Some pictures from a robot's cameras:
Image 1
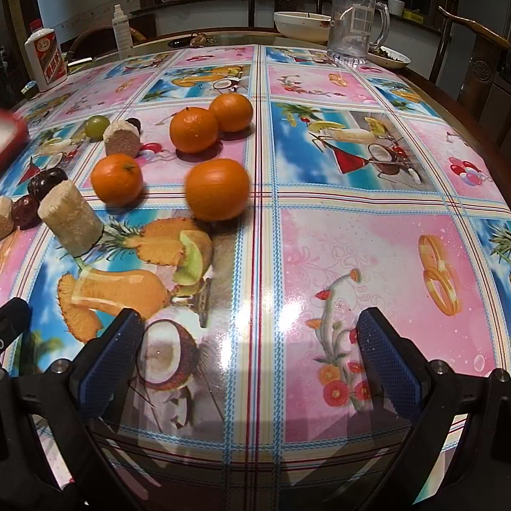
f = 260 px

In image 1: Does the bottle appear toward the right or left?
Left
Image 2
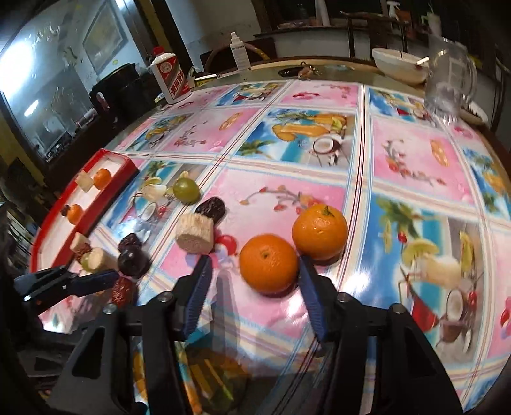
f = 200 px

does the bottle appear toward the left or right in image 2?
Left
